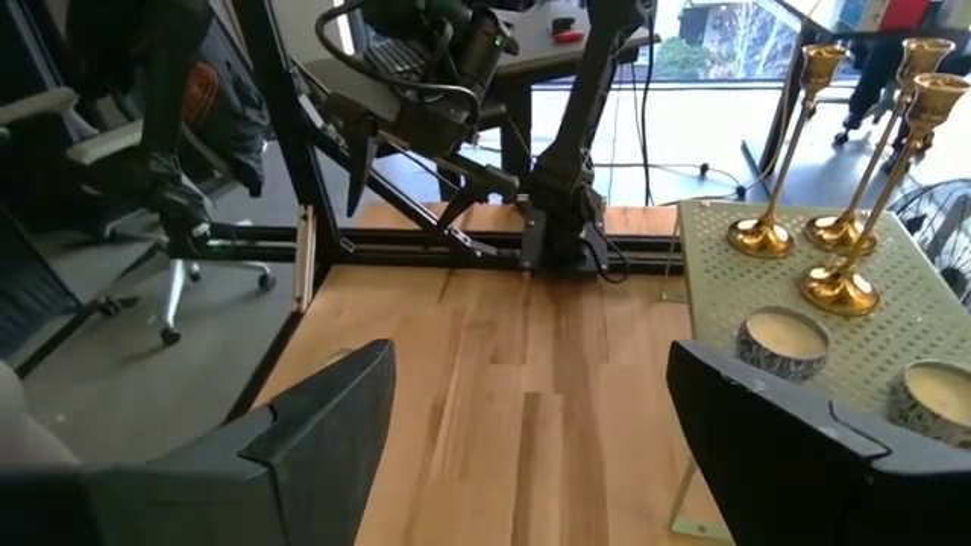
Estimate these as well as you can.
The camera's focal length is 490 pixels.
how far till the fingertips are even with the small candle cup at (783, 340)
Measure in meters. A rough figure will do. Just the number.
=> 0.24
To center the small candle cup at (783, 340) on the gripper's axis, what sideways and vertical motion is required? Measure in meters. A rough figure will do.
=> right: 0.21 / down: 0.12
